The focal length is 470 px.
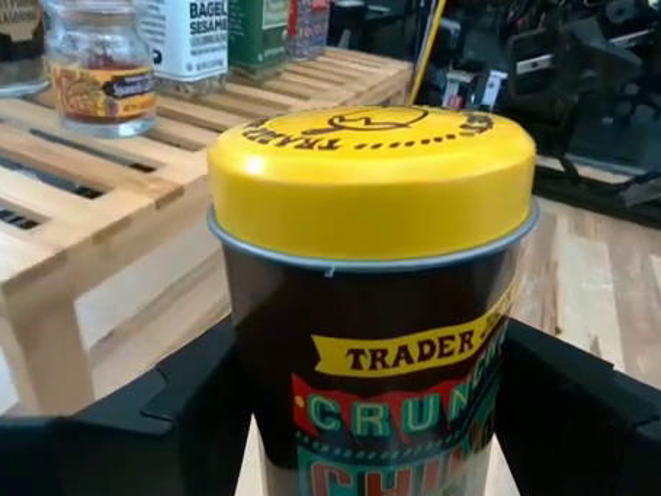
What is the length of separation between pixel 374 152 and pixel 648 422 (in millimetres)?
49

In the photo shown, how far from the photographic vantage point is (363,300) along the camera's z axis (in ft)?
0.206

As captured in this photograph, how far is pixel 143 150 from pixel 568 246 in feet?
1.727

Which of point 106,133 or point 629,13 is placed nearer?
point 106,133

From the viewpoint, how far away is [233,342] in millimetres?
83

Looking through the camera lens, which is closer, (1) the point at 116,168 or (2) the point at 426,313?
(2) the point at 426,313

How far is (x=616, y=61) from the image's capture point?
41.4 cm

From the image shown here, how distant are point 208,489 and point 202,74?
241 millimetres

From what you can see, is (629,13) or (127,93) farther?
(629,13)

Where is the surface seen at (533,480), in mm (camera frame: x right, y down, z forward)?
(34, 39, 78)

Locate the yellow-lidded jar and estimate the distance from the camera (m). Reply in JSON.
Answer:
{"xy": [372, 296], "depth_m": 0.063}

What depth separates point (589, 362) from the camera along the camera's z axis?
0.079 metres

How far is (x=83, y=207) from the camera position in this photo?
0.149 m

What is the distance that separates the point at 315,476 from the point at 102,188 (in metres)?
0.132

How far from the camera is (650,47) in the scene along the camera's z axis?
41.6 centimetres

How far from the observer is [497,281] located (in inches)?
2.72

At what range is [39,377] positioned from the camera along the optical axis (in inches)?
5.34

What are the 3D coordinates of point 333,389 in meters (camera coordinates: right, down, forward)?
(0.000, 0.021, 0.070)
